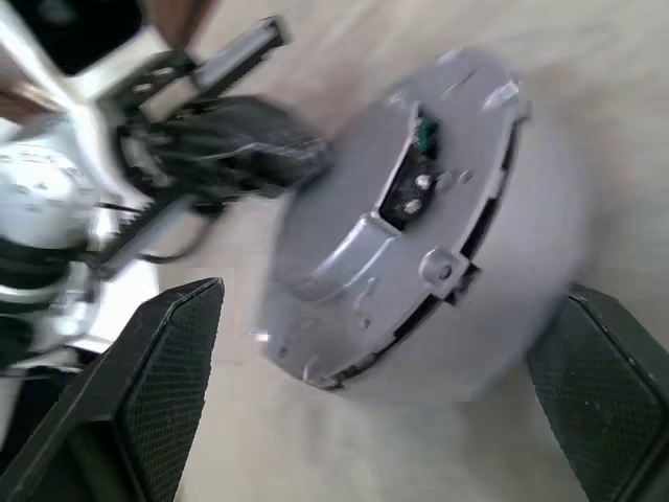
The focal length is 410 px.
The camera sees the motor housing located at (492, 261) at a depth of 7.5 centimetres.
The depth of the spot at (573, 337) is 7.4 centimetres.
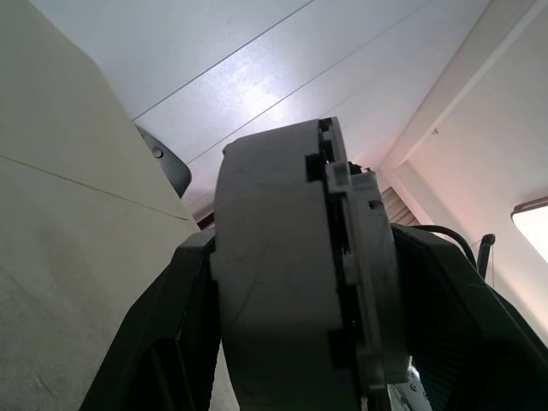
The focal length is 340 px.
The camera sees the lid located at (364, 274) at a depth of 6.9 centimetres.
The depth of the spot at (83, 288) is 20.4 centimetres.
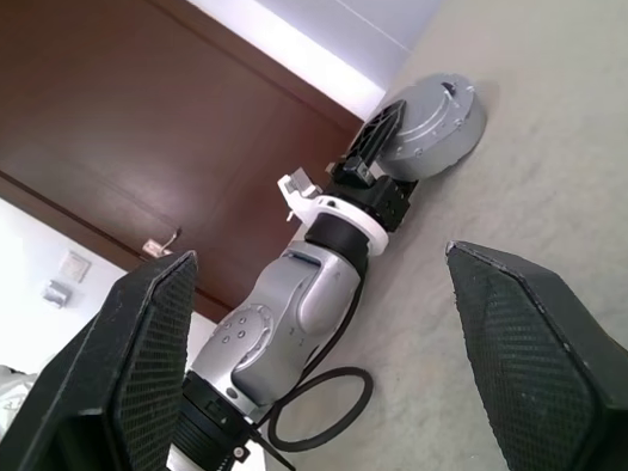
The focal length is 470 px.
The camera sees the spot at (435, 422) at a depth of 20.5 centimetres.
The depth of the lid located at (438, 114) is 32.7 centimetres.
